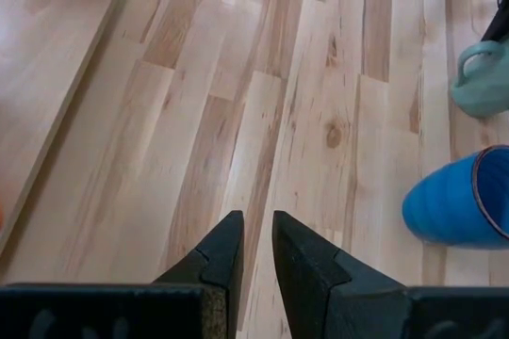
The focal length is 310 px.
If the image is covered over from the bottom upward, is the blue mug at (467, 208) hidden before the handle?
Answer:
yes
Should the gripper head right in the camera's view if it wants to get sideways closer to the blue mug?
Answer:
yes
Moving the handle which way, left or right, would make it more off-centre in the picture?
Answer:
right
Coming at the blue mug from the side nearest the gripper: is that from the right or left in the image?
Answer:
left
